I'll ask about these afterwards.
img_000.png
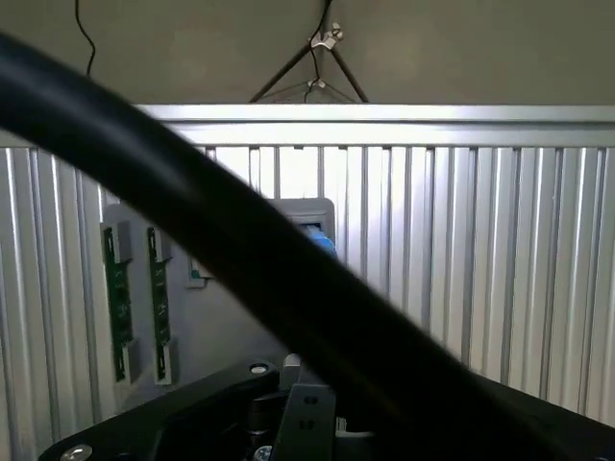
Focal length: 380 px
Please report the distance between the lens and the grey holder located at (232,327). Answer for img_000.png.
About 0.347 metres.

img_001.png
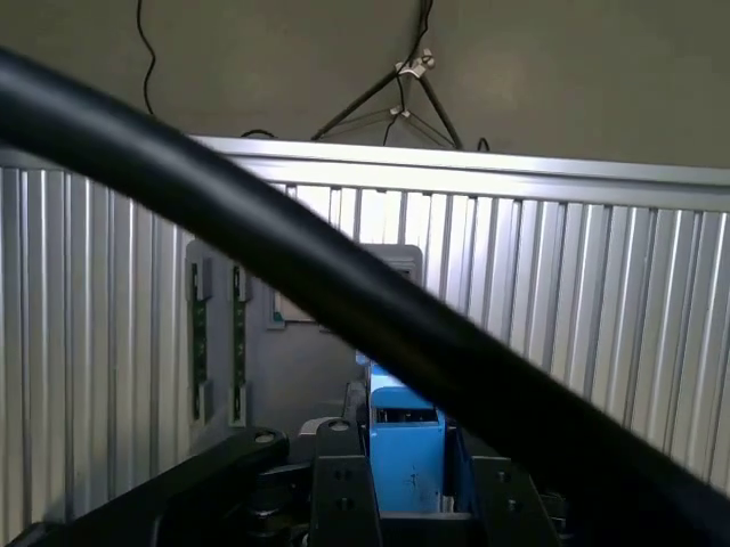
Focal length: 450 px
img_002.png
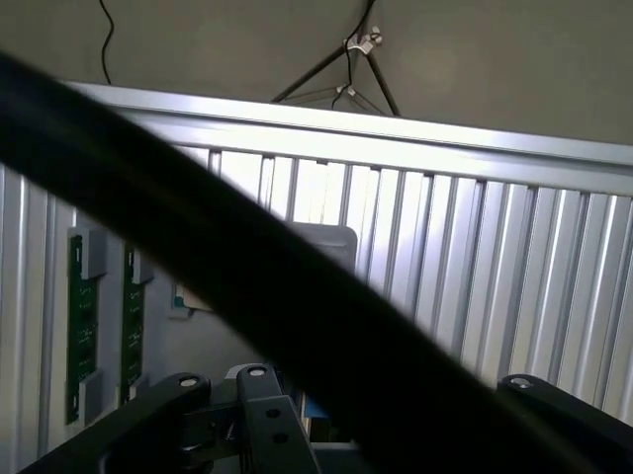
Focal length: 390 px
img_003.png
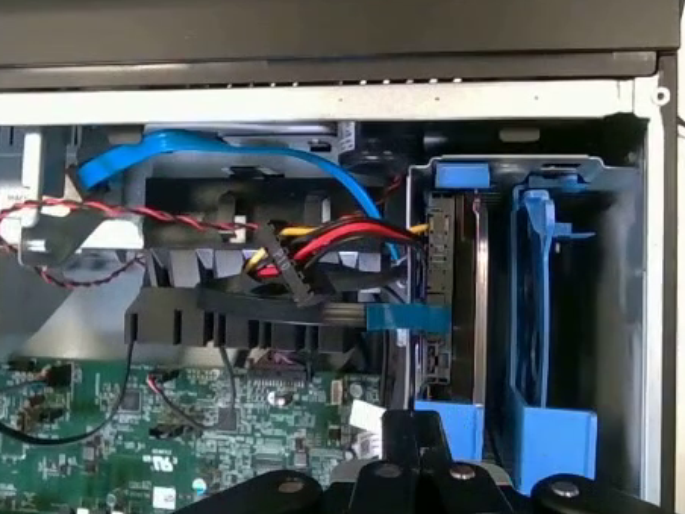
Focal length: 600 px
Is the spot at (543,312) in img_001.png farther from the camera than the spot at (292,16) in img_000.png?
No.

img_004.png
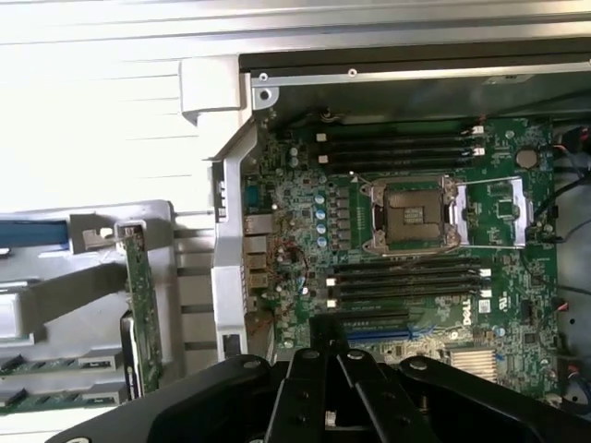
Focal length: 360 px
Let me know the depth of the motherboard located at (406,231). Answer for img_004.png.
About 0.358 metres.

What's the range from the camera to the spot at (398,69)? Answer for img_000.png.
About 1.173 metres.

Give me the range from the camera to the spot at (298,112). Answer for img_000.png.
About 0.341 metres.

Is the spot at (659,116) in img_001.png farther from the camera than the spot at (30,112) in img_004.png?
Yes.

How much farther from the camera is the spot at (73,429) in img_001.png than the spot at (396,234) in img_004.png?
0.056 metres.

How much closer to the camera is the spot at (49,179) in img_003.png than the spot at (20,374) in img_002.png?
0.088 metres.

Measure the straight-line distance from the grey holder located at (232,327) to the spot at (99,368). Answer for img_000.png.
About 0.136 metres.

